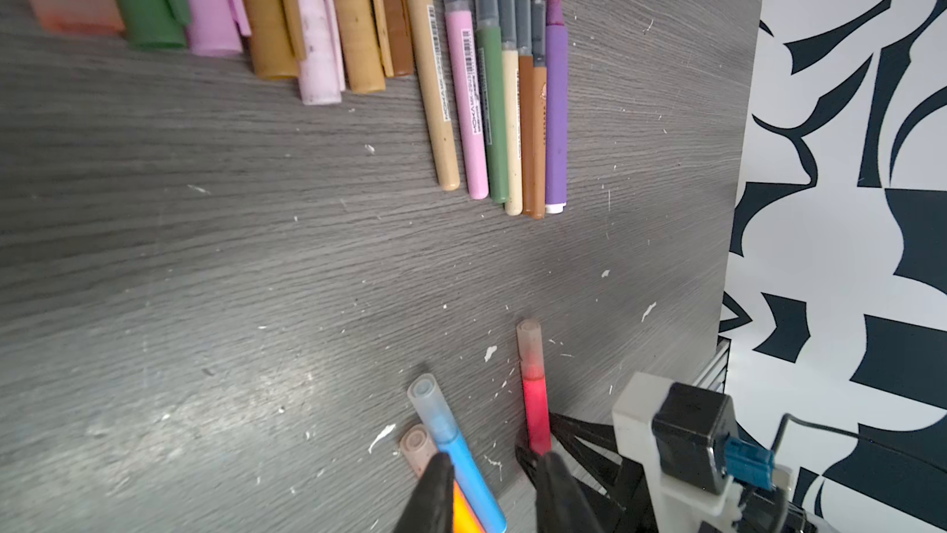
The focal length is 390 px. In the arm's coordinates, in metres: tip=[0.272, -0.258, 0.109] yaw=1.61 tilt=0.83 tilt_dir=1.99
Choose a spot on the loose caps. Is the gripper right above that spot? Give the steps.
Loose caps: at (278, 3)
Where the gripper would land: (319, 353)
Offset right in the picture ≈ -0.009 m
Offset up in the picture ≈ 0.117 m
Picture right, in the arm's axes = (cos(yaw), sin(yaw)) = (cos(1.61), sin(1.61)) = (-0.039, 0.999)
Picture up, in the arm's axes = (-sin(yaw), cos(yaw)) = (-0.999, -0.039)
Move = offset right · picture right + offset up · picture up = -0.009 · (-0.039, 0.999) + 0.117 · (-0.999, -0.039) = (-0.117, -0.014) m
Target = tip + move = (0.272, -0.258) + (-0.117, -0.014) = (0.155, -0.272) m
Length of the move = √((-0.117)² + (-0.014)²) = 0.118 m
Lined up (within 0.02 m)? 0.118 ≥ 0.02, so no
